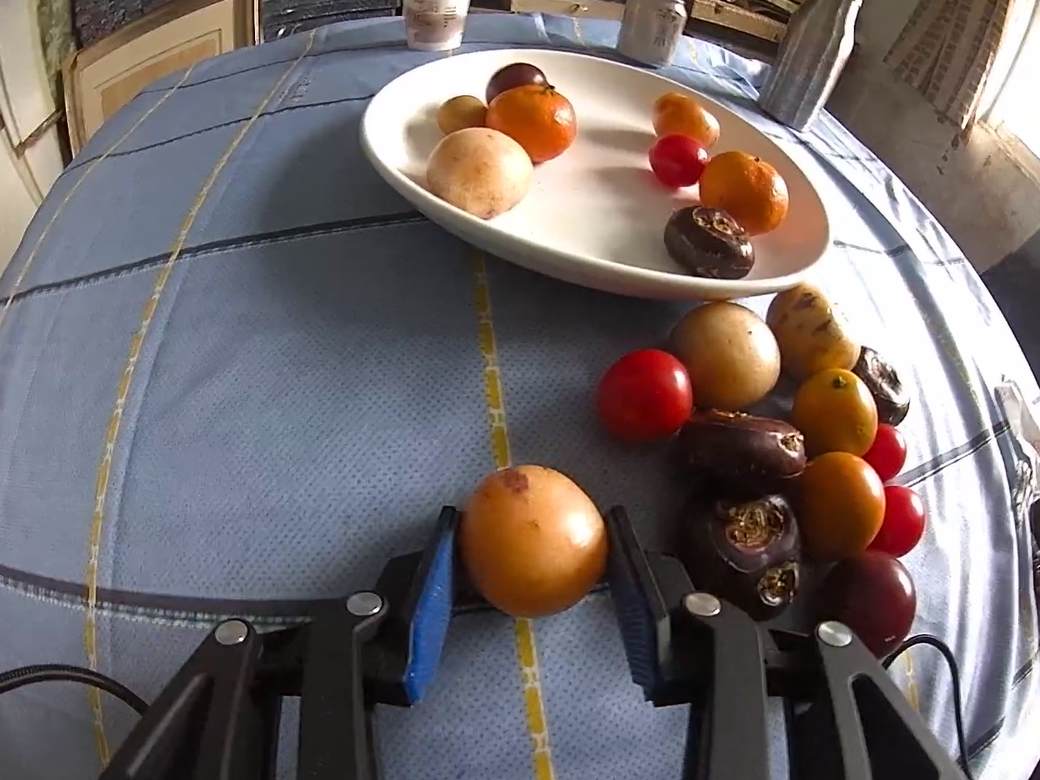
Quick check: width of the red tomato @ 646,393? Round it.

3 centimetres.

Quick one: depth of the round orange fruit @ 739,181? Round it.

18 centimetres.

